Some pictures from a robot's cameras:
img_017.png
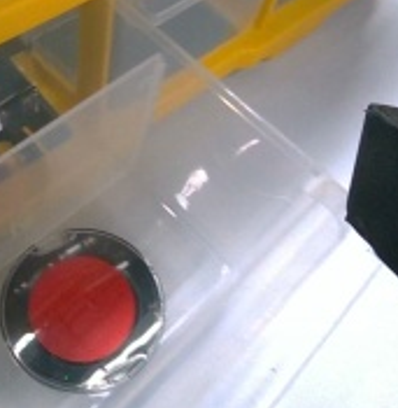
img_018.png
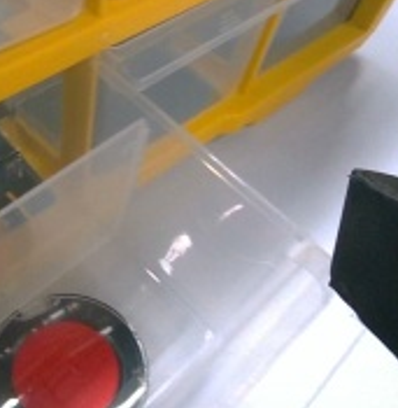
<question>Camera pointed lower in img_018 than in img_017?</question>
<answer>no</answer>
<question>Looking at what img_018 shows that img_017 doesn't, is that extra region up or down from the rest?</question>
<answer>up</answer>
